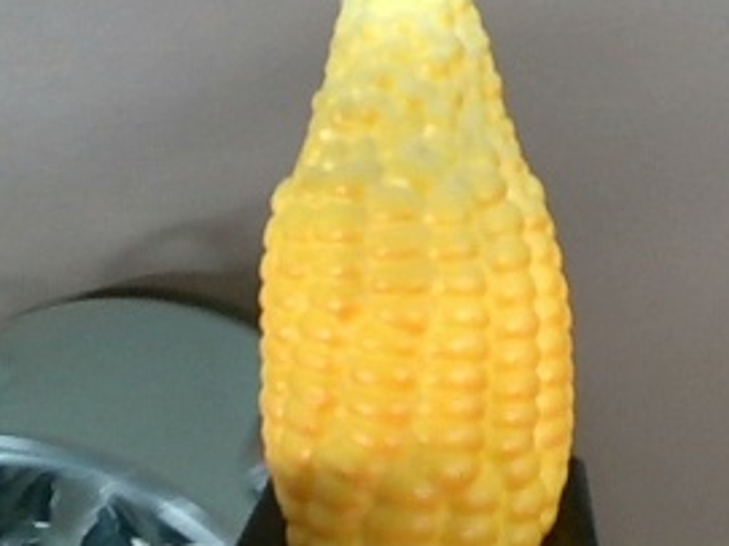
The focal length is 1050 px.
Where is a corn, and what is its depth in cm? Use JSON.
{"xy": [418, 407], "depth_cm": 12.6}
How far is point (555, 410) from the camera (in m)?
0.134
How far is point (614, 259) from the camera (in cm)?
43.7
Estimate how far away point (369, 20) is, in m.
0.137
